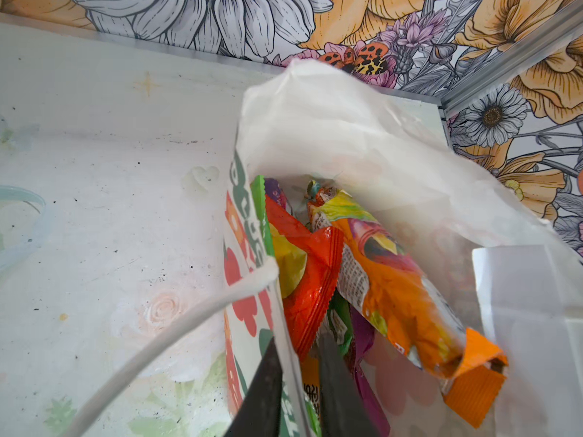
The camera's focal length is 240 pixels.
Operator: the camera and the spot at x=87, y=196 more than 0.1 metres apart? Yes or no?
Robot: yes
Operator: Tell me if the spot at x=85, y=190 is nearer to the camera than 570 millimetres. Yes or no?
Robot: yes
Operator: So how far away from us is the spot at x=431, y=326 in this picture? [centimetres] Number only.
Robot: 10.2
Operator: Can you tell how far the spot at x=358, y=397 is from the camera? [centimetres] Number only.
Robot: 6.6
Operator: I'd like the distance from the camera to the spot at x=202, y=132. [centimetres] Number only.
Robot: 34.1
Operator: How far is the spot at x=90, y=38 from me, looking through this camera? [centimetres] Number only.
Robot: 32.1
